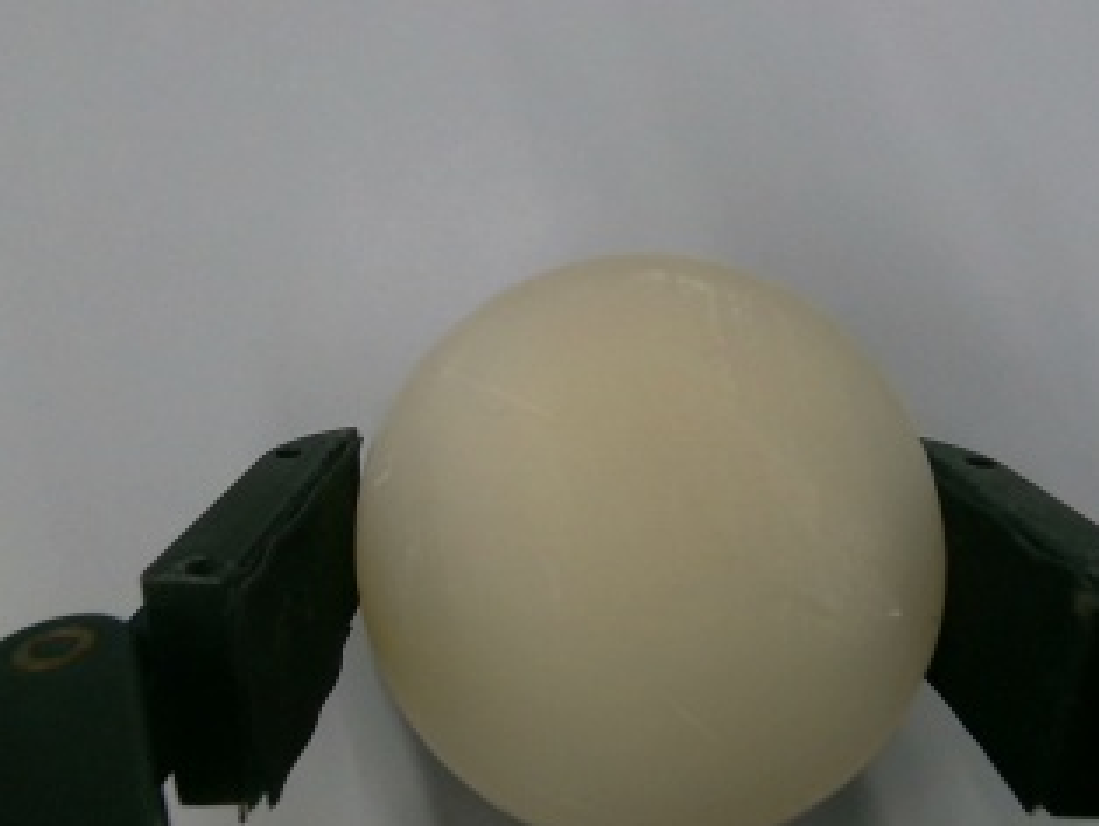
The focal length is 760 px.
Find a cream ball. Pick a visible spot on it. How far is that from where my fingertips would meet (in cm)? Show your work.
Where the fingertips would meet: pixel (604, 478), depth ≈ 11.2 cm
Cream ball: pixel (652, 533), depth ≈ 7.1 cm
Forward = object depth − fingertip depth = 7.1 − 11.2 = -4.1 cm
Right of the fingertips ≈ 0.1 cm
Down from the fingertips ≈ 0.2 cm
Straight-line distance = √(forward² + right² + down²) = √((-4.1)² + 0.1² + 0.2²) = 4.1 cm
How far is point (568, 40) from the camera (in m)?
0.130
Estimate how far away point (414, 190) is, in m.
0.124
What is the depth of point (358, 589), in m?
0.082
